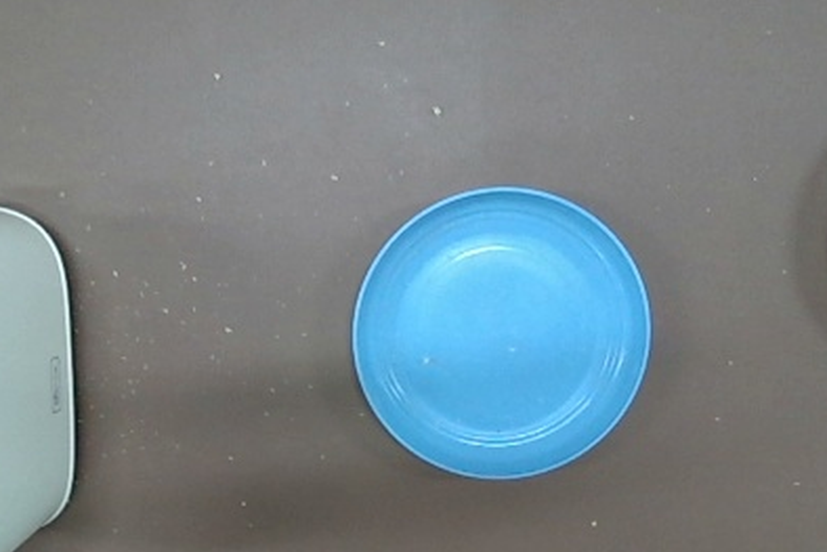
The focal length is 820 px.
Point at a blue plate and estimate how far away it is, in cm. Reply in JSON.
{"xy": [502, 309], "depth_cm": 55.9}
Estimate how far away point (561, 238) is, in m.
0.54
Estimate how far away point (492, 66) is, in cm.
53.9
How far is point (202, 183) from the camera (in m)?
0.56
